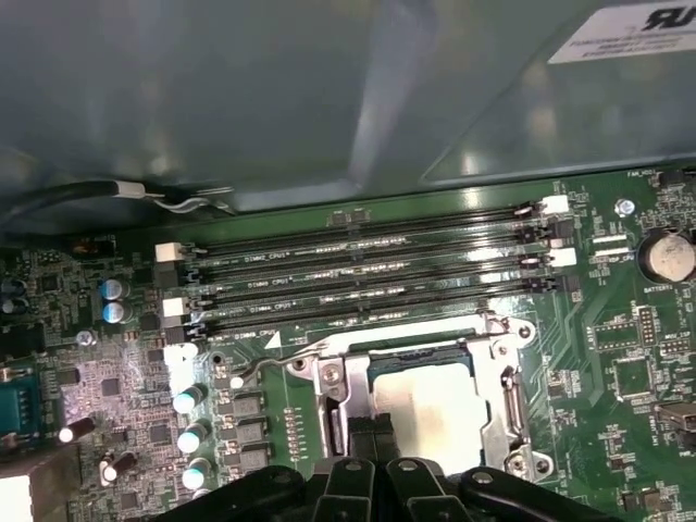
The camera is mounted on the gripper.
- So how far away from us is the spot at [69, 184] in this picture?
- It's about 4.6 inches away.
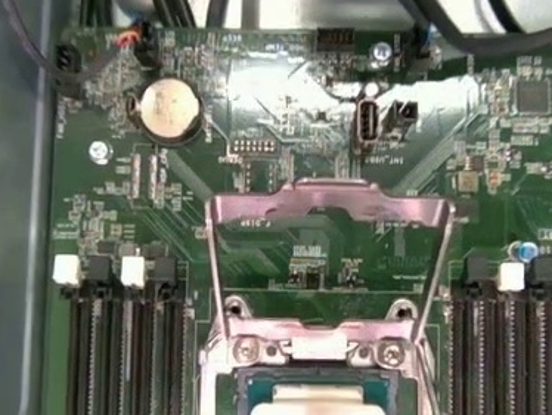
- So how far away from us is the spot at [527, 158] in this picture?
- It's about 7.8 inches away.
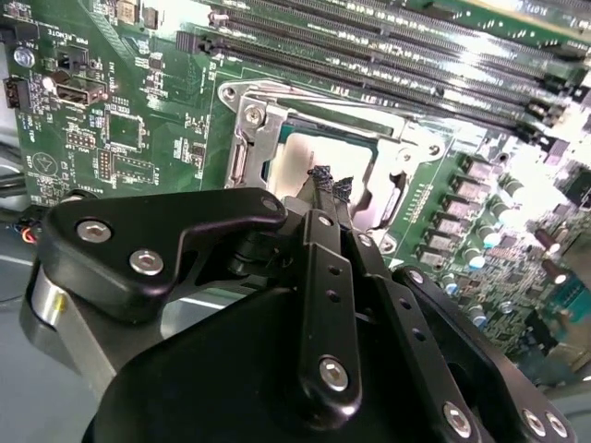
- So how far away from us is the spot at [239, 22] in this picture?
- It's about 5.5 inches away.
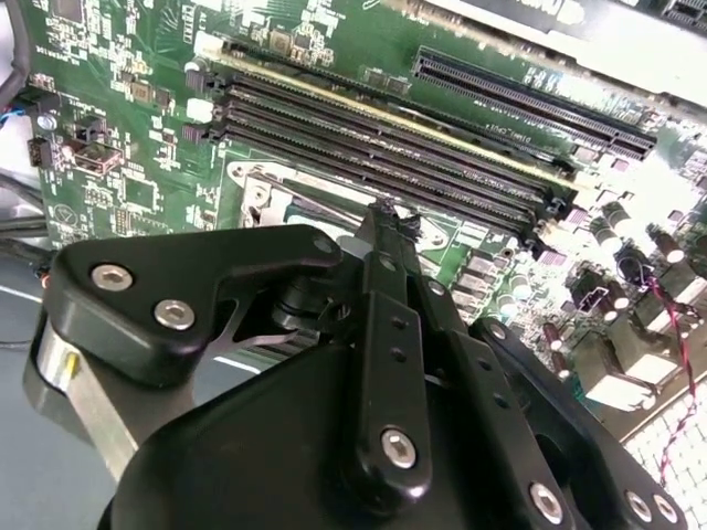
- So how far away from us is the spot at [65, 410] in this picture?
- It's about 3.1 inches away.
